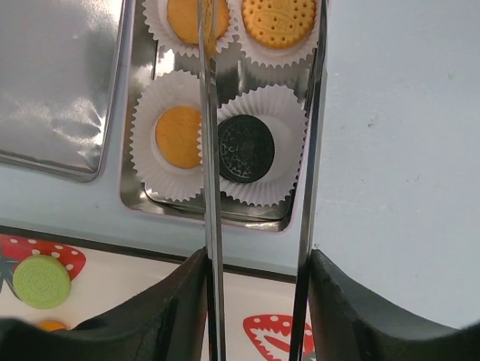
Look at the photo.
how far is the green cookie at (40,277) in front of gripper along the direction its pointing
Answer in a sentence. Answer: It's 59 millimeters.
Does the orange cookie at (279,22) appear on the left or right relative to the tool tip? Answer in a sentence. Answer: Pretty sure it's right.
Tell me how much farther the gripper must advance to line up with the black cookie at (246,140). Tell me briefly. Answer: 111 millimeters from the fingertips.
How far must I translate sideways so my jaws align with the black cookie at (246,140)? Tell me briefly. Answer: 9 millimeters left.
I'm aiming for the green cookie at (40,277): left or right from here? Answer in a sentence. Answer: That's left.
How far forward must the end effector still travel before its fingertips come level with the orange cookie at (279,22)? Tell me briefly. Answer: Approximately 164 millimeters.
